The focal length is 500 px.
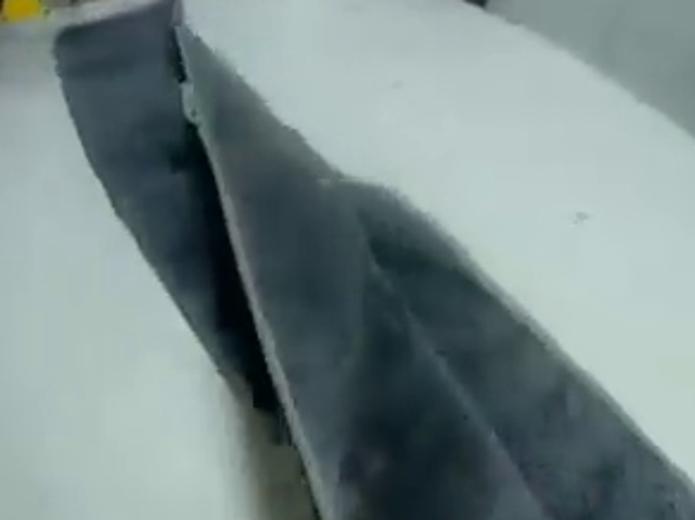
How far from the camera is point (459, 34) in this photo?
0.776 m

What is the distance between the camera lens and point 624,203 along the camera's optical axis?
44.0 centimetres

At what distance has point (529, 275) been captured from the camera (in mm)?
318

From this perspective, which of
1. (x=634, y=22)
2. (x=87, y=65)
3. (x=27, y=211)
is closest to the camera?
(x=27, y=211)

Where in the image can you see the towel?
[435, 366]

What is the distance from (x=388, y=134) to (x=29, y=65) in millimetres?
392

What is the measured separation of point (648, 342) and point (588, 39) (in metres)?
2.604

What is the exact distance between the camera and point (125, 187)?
11.93 inches

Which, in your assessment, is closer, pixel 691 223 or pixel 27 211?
pixel 27 211

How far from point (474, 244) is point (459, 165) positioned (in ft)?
0.341

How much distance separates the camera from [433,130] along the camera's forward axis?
45.2 cm

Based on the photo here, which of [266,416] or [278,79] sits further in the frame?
[278,79]

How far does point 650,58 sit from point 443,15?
1.914m

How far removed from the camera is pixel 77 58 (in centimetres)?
44.9

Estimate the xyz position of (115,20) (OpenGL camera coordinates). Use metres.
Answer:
(-0.285, 0.313, -0.542)

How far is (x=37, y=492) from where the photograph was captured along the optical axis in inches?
6.16

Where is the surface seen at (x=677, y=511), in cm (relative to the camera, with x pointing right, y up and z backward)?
(17.5, -12.4, -19.8)

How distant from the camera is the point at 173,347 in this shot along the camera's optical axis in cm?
22.5
